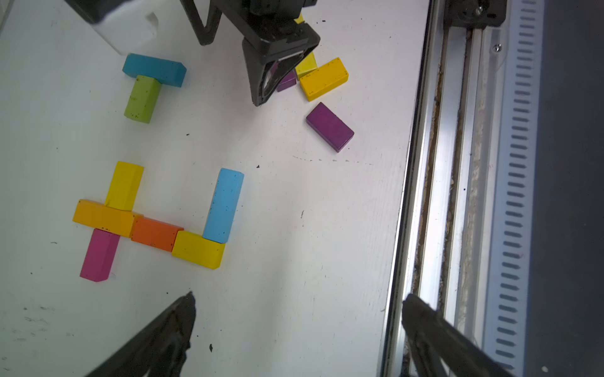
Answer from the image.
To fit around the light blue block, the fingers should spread 3 cm.
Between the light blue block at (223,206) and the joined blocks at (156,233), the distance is 10 cm.
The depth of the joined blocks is 27 cm.
